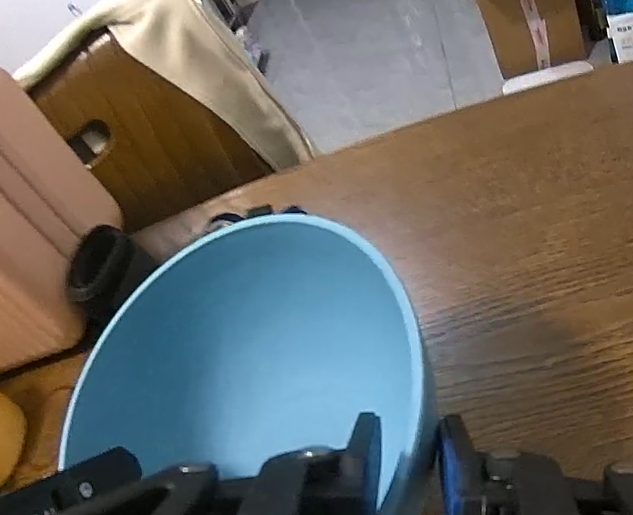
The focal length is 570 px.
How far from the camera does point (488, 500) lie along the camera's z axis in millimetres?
89

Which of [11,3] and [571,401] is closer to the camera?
[571,401]

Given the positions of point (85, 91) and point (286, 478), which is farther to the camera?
point (85, 91)

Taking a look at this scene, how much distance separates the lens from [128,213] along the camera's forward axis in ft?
2.313

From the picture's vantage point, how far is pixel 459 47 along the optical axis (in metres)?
2.093

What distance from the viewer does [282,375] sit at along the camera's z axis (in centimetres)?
21.3

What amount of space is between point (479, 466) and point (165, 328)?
147 mm

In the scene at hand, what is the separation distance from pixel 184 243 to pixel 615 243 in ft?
1.149

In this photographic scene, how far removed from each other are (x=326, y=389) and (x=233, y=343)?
42mm

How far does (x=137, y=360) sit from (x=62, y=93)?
0.526 metres

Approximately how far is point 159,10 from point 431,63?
176.5 centimetres

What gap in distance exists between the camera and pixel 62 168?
46.1cm

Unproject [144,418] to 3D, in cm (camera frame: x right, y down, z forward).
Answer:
(-6.8, 6.0, 20.6)

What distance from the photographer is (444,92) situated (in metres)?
1.927

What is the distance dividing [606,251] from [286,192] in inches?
10.49

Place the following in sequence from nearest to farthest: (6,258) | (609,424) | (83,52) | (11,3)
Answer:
1. (609,424)
2. (6,258)
3. (83,52)
4. (11,3)

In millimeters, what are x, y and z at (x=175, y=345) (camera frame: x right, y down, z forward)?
(-56, 34, 216)

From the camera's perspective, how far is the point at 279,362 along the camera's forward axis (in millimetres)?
214

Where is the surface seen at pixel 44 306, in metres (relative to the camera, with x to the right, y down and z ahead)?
(-0.224, 0.036, 0.422)

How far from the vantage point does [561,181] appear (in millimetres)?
329

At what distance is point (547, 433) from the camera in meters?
0.234

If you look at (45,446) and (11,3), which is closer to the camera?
(45,446)

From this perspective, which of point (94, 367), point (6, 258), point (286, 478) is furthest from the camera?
point (6, 258)
